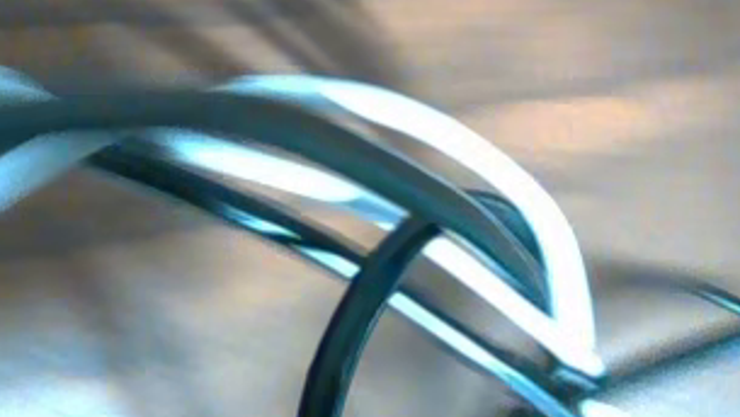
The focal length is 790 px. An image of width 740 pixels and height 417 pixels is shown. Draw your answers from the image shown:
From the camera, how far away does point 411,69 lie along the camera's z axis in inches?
5.02

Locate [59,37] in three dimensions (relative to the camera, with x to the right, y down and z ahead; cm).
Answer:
(-3.8, -2.1, 9.4)

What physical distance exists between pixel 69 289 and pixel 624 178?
0.369 ft

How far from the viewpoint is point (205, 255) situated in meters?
0.11

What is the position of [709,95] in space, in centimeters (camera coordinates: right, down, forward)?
(7.4, -2.5, 17.8)

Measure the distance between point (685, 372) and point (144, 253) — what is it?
0.440ft

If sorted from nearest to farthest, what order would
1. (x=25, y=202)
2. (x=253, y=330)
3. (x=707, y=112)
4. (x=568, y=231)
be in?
(x=25, y=202)
(x=253, y=330)
(x=568, y=231)
(x=707, y=112)

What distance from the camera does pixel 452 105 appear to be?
134mm

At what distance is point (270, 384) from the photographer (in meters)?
0.12

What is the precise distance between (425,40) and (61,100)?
0.06m

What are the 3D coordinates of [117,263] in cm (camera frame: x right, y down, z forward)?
(-3.3, 0.7, 10.1)

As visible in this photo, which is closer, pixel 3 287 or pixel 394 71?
pixel 3 287

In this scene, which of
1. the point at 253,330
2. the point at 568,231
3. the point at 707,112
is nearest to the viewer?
the point at 253,330

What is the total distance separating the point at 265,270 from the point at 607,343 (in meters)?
0.09

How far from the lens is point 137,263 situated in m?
0.10

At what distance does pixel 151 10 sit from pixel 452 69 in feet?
0.17

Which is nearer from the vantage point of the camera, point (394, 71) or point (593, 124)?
point (394, 71)

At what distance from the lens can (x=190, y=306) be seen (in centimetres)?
10.8

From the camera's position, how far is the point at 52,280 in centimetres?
9.7

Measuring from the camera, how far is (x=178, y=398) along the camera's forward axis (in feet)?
0.36

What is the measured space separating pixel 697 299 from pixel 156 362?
130 millimetres

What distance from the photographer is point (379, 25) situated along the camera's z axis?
12.2 cm

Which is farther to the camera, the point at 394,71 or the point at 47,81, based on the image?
the point at 394,71
